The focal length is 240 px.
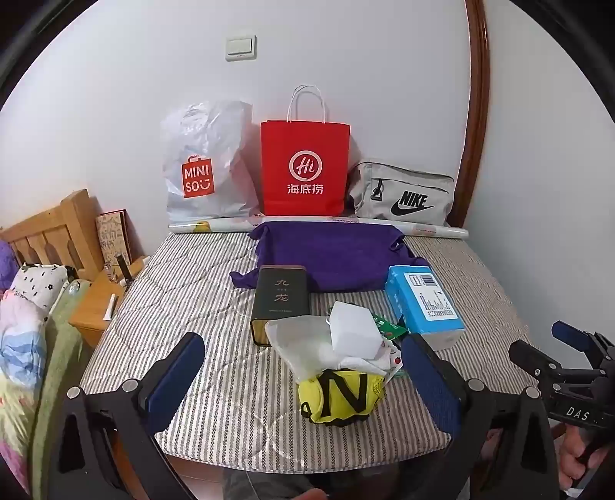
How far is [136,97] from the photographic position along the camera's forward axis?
18.16 inches

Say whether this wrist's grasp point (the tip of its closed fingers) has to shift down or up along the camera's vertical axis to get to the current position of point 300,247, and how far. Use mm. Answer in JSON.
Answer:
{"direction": "up", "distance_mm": 81}

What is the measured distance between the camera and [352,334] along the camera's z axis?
0.794ft

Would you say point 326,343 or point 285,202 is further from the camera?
point 285,202

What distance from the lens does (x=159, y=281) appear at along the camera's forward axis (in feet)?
1.428

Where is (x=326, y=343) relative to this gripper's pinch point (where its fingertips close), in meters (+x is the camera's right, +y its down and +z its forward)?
(0.026, 0.053, 0.131)

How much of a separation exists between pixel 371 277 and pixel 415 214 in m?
0.327

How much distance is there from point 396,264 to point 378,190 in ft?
0.776

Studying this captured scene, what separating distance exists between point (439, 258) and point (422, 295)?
0.275m

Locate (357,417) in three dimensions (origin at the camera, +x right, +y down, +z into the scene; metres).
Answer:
(0.064, 0.178, 0.235)

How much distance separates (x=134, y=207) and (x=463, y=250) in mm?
1133

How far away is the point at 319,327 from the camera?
0.287 meters

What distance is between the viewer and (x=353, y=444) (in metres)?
0.220

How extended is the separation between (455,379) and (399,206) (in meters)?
0.628

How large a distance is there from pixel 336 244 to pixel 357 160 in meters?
0.327

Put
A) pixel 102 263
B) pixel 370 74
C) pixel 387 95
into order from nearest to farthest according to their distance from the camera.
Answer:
pixel 370 74
pixel 387 95
pixel 102 263

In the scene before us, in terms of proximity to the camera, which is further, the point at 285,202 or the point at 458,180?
the point at 458,180

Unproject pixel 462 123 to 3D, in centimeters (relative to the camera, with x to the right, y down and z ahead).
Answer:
(58.1, -52.6, 59.3)

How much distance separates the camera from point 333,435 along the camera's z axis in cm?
23.1

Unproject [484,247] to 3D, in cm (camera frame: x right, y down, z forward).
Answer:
(65.3, -7.3, 66.8)

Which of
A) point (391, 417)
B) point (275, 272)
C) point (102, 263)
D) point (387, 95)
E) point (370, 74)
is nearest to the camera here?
point (391, 417)

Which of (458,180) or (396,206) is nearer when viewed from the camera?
(396,206)

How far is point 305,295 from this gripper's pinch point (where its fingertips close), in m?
0.209

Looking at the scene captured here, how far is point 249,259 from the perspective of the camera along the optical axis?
51.0 cm

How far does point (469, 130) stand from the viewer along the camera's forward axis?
59.1cm

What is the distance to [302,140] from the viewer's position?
1.758 ft

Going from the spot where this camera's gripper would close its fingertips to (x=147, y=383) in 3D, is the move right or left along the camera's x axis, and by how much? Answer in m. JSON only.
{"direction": "left", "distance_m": 0.054}
